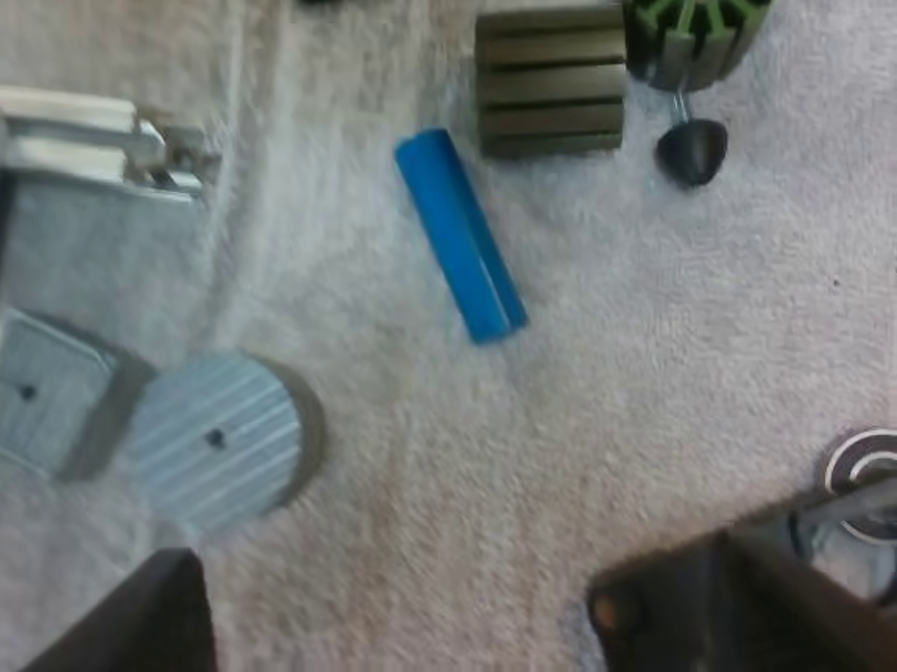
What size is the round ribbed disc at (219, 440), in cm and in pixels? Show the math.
True span ≈ 4.9 cm
Edge pixels: (138, 481), (294, 403)
Apparent span = √((294 - 138)² + (481 - 403)²) = 174 px
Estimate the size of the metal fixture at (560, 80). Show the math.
True span ≈ 3.9 cm
Edge pixels: (476, 87), (624, 76)
Apparent span = √((624 - 476)² + (87 - 76)²) = 148 px
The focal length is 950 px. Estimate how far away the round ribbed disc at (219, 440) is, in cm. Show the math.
Depth = focal length × true span / apparent span = 950 × 4.9 / 174 = 26.8 cm
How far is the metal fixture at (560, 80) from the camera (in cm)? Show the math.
Depth = focal length × true span / apparent span = 950 × 3.9 / 148 = 25.0 cm
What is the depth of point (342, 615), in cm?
28.0
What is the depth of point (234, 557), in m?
0.29
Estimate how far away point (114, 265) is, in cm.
30.5
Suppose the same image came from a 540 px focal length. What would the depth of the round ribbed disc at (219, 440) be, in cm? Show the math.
Depth = focal length × true span / apparent span = 540 × 4.9 / 174 = 15.2 cm
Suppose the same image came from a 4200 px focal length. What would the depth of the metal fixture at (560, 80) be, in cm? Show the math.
Depth = focal length × true span / apparent span = 4200 × 3.9 / 148 = 110.7 cm
